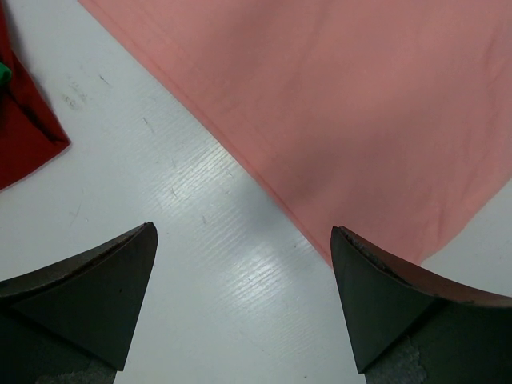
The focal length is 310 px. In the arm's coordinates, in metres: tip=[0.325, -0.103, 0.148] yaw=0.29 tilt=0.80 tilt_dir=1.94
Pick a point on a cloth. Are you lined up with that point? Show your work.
Cloth: pixel (365, 110)
Going straight down, the gripper lands at: (261, 200)
Error right in the picture ≈ 0.089 m
Error up in the picture ≈ 0.080 m
Picture right, in the arm's axes = (cos(yaw), sin(yaw)) = (cos(0.29), sin(0.29)) = (0.958, 0.286)
Picture up, in the arm's axes = (-sin(yaw), cos(yaw)) = (-0.286, 0.958)
Move = error right * picture right + error up * picture up = 0.089 * (0.958, 0.286) + 0.080 * (-0.286, 0.958) = (0.062, 0.102) m
Goal = tip + move = (0.325, -0.103) + (0.062, 0.102) = (0.387, -0.001) m
Length of the move = sqrt(0.062^2 + 0.102^2) = 0.119 m
Lined up (within 0.02 m)? 0.119 >= 0.02, so no
